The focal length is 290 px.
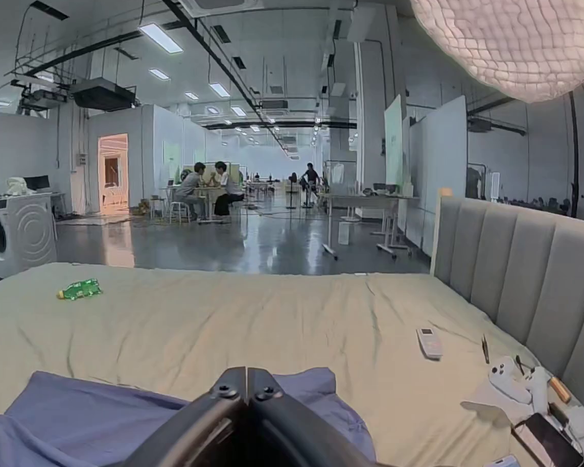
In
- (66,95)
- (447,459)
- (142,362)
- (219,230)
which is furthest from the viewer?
(66,95)

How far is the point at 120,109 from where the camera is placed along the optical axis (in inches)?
256.82

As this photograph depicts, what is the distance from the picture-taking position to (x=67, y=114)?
19.028ft

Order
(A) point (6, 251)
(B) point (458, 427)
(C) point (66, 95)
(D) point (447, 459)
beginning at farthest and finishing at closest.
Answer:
1. (C) point (66, 95)
2. (A) point (6, 251)
3. (B) point (458, 427)
4. (D) point (447, 459)

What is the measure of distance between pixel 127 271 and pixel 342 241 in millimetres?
3193

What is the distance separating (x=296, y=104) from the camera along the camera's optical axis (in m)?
7.768

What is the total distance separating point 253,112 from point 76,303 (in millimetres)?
7800

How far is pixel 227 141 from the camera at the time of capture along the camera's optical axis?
7471 mm

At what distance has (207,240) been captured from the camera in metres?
4.284

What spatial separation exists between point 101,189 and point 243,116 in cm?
440.1

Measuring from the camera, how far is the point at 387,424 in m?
0.418

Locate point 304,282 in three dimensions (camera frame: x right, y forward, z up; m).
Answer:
(0.050, 1.133, -0.192)

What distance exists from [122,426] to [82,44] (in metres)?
8.282

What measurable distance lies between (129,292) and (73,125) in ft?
25.932

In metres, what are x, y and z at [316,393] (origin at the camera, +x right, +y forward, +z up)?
(0.054, 0.500, -0.304)

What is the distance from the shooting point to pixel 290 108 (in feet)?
25.531

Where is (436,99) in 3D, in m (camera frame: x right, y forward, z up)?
(3.859, 6.567, 3.461)

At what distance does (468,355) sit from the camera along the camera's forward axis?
23.78 inches

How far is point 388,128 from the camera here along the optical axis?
4353 mm

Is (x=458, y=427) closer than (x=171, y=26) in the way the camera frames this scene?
Yes

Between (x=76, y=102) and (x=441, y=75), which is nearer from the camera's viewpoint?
(x=76, y=102)

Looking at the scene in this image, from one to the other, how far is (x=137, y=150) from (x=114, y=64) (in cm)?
257.6
